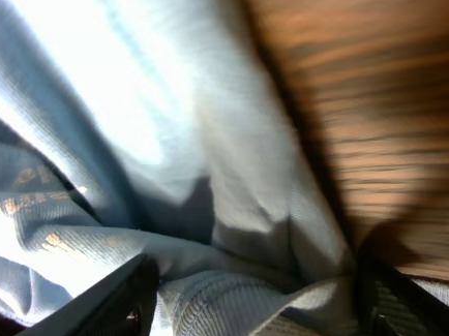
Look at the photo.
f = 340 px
### What's the sideways correction so the jaws line up with the cloth seen at (98, 54)?
A: right 42 millimetres
B: left 42 millimetres
B

### Where does the cloth seen at (98, 54) lie vertically with respect to the gripper's line of approach, according to the wrist camera?
A: down 57 millimetres
B: up 57 millimetres
B

### If we only count the gripper's forward direction, how far is the cloth seen at (98, 54) from the fingertips?
20 millimetres.

